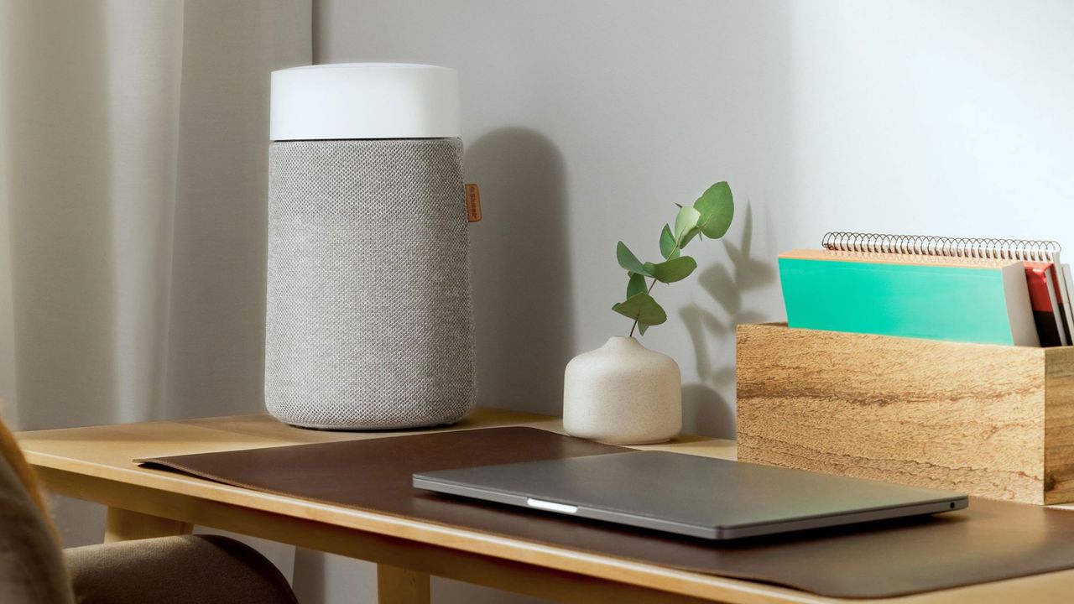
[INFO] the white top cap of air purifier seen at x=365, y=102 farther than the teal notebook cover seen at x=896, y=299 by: 30cm
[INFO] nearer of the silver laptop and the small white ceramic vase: the silver laptop
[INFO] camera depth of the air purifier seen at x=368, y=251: 186cm
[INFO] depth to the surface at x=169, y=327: 222cm
